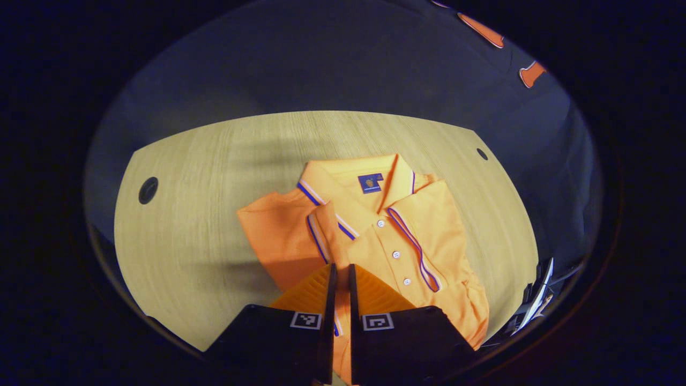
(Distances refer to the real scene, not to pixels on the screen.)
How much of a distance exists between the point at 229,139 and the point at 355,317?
0.321 meters

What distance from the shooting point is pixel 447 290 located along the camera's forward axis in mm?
181

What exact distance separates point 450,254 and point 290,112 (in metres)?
0.399

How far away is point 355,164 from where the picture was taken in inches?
9.77

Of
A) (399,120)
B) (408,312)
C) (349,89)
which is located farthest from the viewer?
(399,120)

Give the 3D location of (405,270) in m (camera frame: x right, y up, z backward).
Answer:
(0.079, -0.106, -0.188)

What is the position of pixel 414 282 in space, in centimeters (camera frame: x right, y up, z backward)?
(9.3, -12.6, -18.3)

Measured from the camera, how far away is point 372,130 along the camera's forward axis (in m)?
0.314

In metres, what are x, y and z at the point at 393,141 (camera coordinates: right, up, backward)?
(0.098, 0.122, -0.311)

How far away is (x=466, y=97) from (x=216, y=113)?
1.909 feet

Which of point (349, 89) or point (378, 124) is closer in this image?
point (349, 89)

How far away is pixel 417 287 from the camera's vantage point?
7.10 inches

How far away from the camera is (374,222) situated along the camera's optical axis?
0.687 ft

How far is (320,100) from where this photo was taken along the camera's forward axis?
280 mm

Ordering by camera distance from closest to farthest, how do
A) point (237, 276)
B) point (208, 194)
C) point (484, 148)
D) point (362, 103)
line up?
point (237, 276) → point (208, 194) → point (362, 103) → point (484, 148)

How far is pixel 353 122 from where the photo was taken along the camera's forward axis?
0.313 metres

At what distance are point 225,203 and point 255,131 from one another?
0.512 feet

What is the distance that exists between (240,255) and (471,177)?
476 millimetres

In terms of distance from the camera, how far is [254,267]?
0.526 ft

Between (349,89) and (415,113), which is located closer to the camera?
(349,89)

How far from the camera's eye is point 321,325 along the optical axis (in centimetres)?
5.6

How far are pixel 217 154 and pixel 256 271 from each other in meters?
0.211

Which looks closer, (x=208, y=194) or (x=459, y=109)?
(x=208, y=194)
